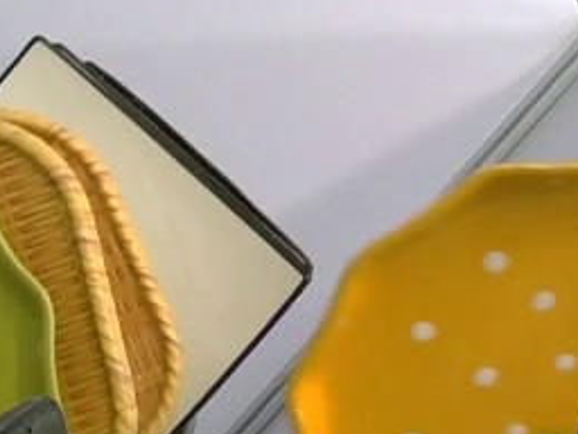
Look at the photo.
Is there an orange plate in view?

Yep

Give me the depth of the spot at pixel [398, 129]. In inches, please. Tell me briefly.

40.1 inches from the camera.

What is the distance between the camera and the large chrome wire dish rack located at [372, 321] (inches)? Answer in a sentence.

I can't tell, because I don't see any large chrome wire dish rack.

For this image, determine the depth of the spot at pixel [217, 245]. In inches, please. Tell me briefly.

20.3 inches, roughly.

